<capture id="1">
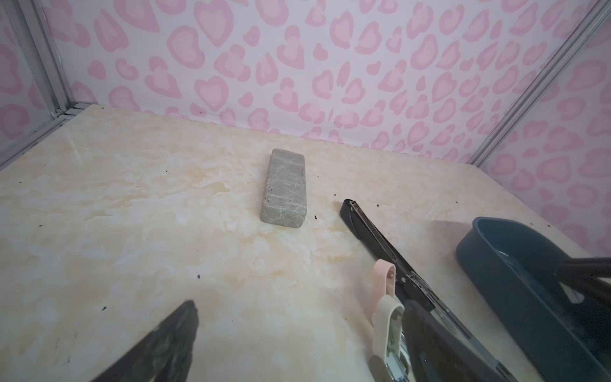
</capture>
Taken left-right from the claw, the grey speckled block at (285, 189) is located 16 millimeters left.
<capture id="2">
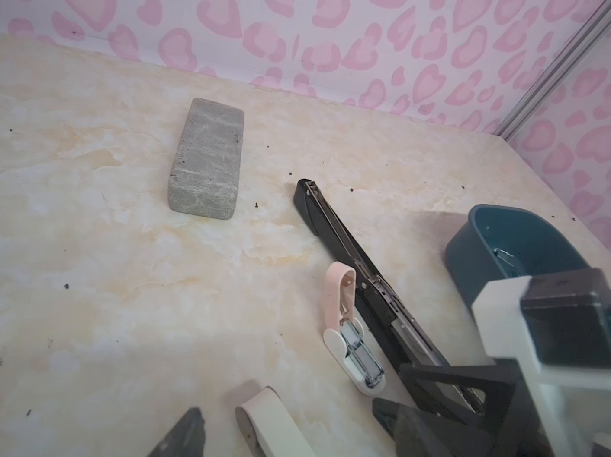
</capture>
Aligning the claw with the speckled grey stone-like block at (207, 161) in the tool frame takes 90 millimeters left and 36 millimeters up.
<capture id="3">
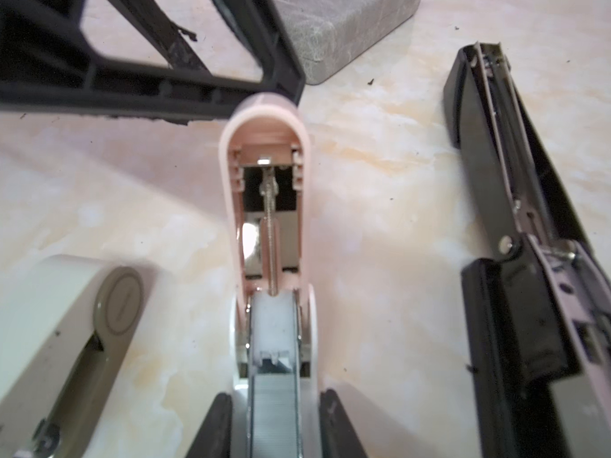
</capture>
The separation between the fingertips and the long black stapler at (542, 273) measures 94 millimeters.
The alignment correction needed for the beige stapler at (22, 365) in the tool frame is 62 millimeters left and 27 millimeters up.
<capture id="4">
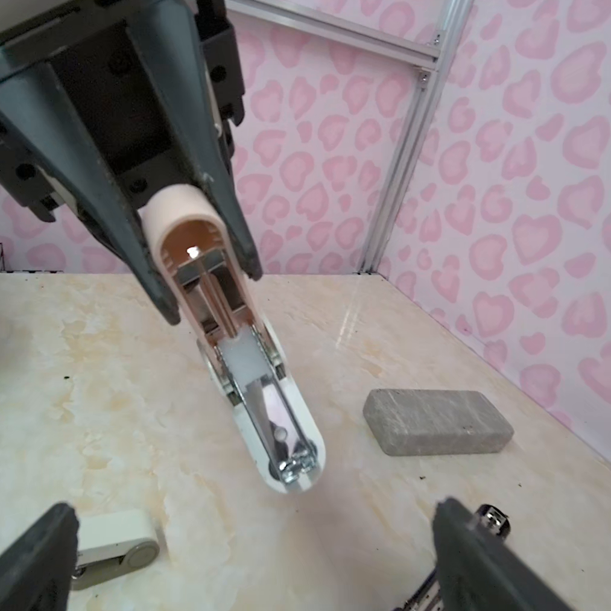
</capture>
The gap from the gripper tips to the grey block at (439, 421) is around 417 millimeters.
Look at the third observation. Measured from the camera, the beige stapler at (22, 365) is 75 millimeters away.
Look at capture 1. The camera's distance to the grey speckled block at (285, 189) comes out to 338 millimeters.
